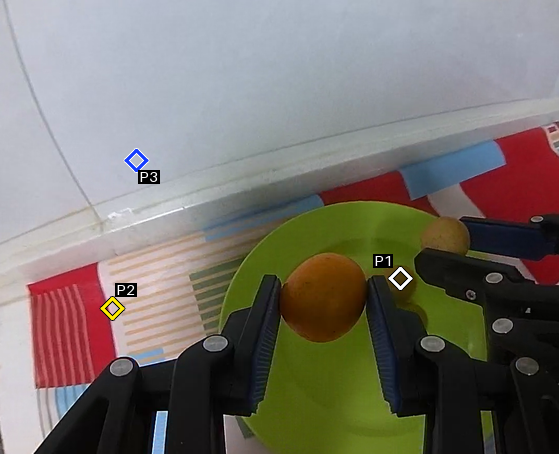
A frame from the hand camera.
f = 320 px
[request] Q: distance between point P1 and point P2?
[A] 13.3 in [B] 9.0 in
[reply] [B] 9.0 in
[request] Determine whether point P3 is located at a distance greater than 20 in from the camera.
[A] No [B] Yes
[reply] [A] No
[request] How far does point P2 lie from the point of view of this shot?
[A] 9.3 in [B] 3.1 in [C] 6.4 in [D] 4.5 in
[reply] [A] 9.3 in
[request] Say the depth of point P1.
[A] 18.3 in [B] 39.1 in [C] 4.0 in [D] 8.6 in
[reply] [D] 8.6 in
